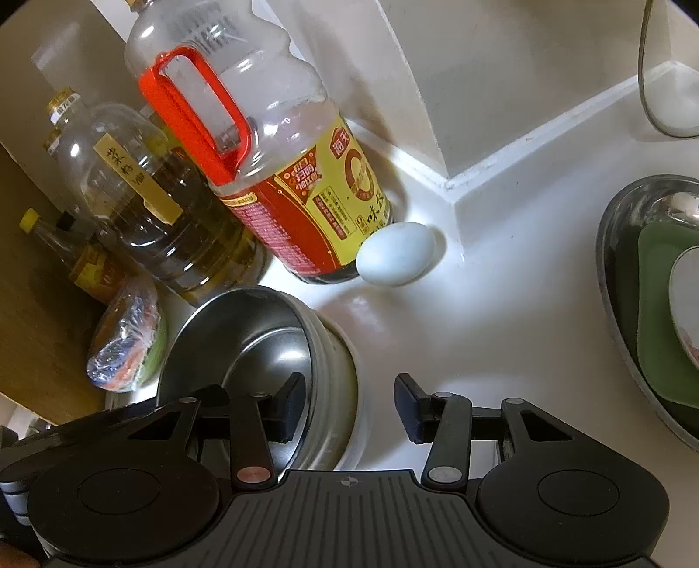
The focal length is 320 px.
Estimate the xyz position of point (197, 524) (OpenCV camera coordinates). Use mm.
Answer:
(-25, 37, 41)

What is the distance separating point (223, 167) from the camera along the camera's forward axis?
0.593ft

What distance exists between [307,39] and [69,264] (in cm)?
41.0

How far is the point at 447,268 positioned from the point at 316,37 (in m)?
0.227

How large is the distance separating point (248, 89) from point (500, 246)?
0.209 metres

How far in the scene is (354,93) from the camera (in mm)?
245

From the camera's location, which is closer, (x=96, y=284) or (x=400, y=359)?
(x=400, y=359)

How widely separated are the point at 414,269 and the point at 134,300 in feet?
0.941

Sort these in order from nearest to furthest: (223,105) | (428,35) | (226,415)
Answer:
(226,415), (428,35), (223,105)

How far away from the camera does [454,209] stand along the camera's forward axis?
20.6cm

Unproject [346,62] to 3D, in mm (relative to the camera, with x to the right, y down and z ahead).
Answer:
(-1, -186, 203)

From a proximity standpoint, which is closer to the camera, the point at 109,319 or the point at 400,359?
the point at 400,359

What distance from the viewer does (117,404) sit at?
348mm

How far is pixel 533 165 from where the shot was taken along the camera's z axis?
0.669 feet

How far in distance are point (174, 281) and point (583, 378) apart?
354 millimetres

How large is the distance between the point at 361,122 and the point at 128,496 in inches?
13.14

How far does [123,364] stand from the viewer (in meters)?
0.281

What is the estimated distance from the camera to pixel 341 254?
0.249 m

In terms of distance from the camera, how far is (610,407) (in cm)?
13.9

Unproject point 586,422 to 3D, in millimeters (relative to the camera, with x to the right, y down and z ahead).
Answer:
(138, 69, 143)

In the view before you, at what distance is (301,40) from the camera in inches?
9.66

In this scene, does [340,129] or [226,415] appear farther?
[340,129]

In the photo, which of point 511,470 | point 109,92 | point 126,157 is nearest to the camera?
point 511,470
